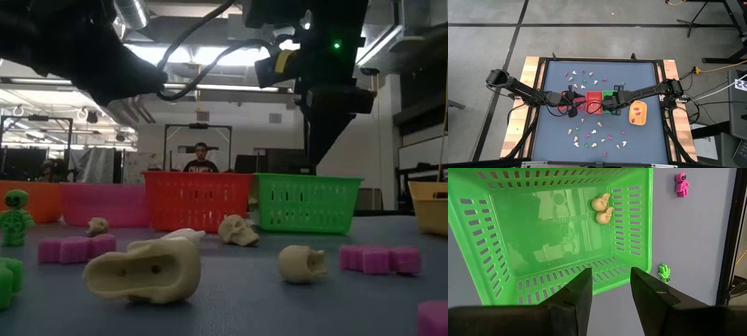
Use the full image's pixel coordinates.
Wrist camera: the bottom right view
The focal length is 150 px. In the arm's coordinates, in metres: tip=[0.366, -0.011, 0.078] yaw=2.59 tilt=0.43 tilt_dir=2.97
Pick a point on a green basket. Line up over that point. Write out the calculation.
Green basket: pixel (560, 238)
Where the gripper would land: (578, 254)
Gap right in the image ≈ -0.021 m
Gap up in the image ≈ 0.020 m
Image right, in the arm's axes = (cos(yaw), sin(yaw)) = (cos(2.59), sin(2.59)) = (-0.852, 0.524)
Image up, in the arm's axes = (-sin(yaw), cos(yaw)) = (-0.524, -0.852)
Move = gap right × image right + gap up × image up = -0.021 × (-0.852, 0.524) + 0.020 × (-0.524, -0.852) = (0.007, -0.028) m
Goal = tip + move = (0.366, -0.011) + (0.007, -0.028) = (0.373, -0.039) m
Distance to move = √(0.007² + (-0.028)²) = 0.029 m
Lined up before the move (within 0.02 m)? 0.029 ≥ 0.02, so no
